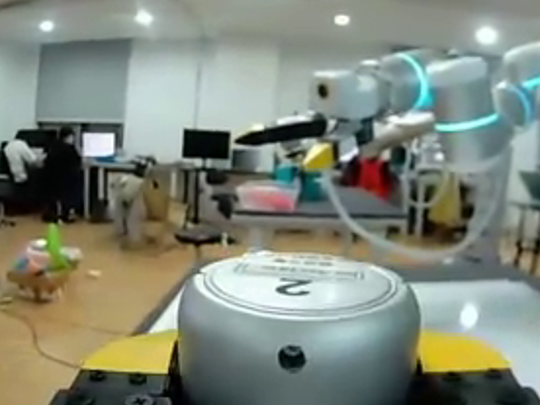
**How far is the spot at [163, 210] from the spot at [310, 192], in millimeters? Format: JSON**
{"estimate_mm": 2017}

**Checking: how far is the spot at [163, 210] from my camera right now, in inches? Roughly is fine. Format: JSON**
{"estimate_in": 145}

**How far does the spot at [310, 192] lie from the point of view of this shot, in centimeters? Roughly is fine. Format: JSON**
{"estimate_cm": 204}

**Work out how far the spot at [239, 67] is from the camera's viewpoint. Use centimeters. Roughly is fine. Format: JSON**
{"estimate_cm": 485}

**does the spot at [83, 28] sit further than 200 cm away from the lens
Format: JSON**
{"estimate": true}

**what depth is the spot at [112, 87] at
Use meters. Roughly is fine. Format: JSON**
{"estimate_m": 4.82}

